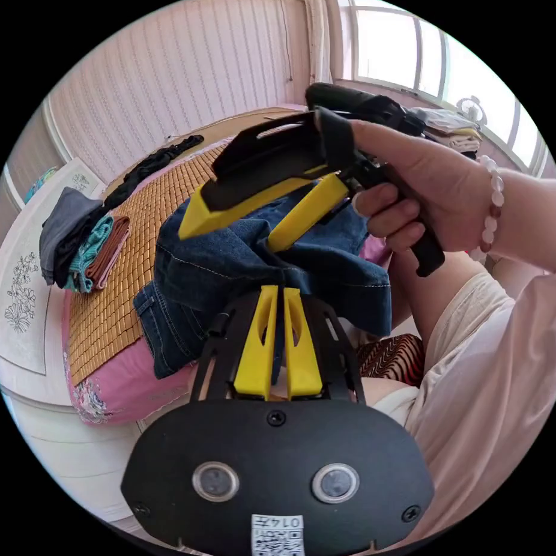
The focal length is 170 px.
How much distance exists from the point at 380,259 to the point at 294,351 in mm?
441

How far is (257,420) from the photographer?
4.3 cm

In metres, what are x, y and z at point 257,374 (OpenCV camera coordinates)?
(-0.009, 0.040, 0.064)

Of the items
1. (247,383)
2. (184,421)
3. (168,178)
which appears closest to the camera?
(184,421)

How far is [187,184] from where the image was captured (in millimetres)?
608

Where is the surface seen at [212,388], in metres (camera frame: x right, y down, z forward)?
(-0.027, 0.044, 0.056)

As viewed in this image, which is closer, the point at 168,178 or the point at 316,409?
the point at 316,409

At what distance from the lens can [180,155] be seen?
2.849 ft

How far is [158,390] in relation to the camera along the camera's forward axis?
0.30 meters

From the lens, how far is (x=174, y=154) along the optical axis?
863 millimetres

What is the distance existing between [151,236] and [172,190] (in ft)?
0.91

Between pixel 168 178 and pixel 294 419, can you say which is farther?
pixel 168 178

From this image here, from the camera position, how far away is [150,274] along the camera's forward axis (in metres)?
0.39

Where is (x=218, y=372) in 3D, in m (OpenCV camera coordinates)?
(-0.026, 0.040, 0.063)

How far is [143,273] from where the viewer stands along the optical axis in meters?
0.40

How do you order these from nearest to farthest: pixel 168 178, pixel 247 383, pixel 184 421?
pixel 184 421, pixel 247 383, pixel 168 178

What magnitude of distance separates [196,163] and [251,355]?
1009 mm

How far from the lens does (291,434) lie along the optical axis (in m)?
0.04

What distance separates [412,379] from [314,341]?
327mm

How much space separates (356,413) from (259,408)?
0.03 metres

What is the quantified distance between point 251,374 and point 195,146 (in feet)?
4.64

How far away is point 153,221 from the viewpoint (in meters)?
0.52
